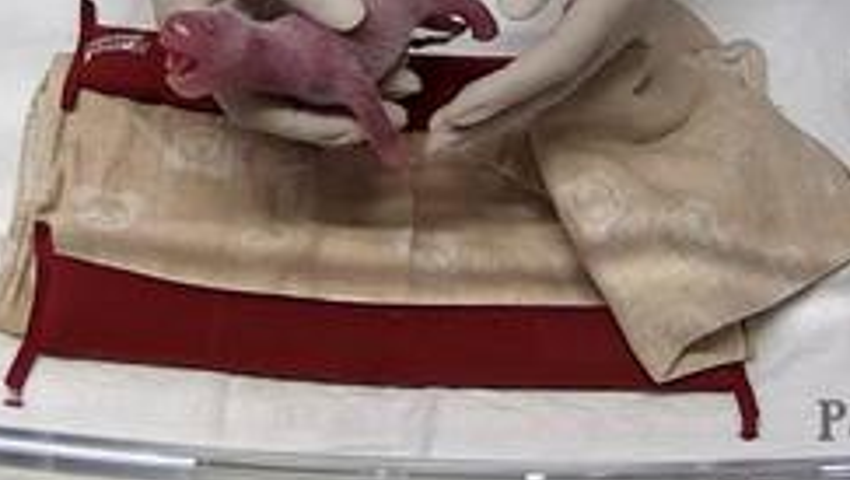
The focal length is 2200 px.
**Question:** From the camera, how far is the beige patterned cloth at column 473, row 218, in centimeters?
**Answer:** 96.6 cm

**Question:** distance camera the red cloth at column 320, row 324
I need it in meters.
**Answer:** 0.934 m

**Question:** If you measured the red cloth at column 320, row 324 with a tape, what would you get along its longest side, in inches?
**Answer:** 12.3 in

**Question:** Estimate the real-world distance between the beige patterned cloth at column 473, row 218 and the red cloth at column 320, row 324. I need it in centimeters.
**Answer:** 8.5 cm

